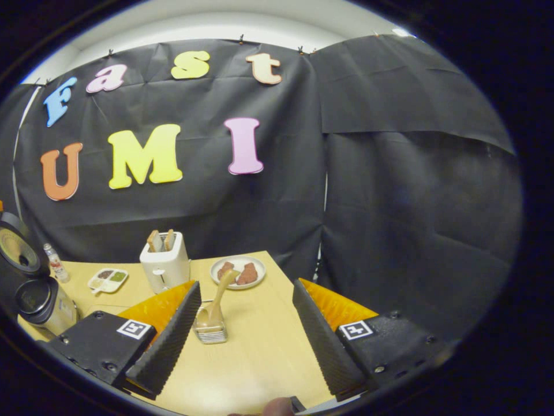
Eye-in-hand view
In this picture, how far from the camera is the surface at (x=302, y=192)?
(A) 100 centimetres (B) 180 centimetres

(A) 100 centimetres

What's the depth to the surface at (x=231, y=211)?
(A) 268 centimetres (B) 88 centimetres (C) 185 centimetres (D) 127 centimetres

(B) 88 centimetres

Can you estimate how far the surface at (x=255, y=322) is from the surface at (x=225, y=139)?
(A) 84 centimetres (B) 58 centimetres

(A) 84 centimetres

